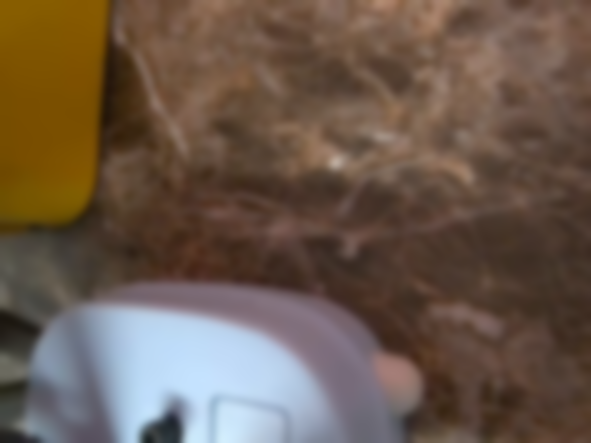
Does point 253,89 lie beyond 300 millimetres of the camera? no
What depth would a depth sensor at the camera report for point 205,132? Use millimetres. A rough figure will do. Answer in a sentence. I'd estimate 149 millimetres.
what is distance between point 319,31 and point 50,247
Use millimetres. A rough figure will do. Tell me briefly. Roughly 113 millimetres in a straight line.
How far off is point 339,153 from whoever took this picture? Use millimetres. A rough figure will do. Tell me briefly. Maybe 133 millimetres.
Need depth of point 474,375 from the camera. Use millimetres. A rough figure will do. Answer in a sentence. I'd say 119 millimetres.
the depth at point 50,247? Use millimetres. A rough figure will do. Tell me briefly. Close to 175 millimetres.
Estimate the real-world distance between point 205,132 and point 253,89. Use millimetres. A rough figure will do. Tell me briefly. Close to 18 millimetres.
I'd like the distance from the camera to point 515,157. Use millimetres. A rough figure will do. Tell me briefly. About 117 millimetres from the camera.
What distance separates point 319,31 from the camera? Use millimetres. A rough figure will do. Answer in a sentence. I'd say 135 millimetres.
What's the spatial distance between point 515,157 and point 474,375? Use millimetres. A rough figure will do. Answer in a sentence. It comes to 46 millimetres.
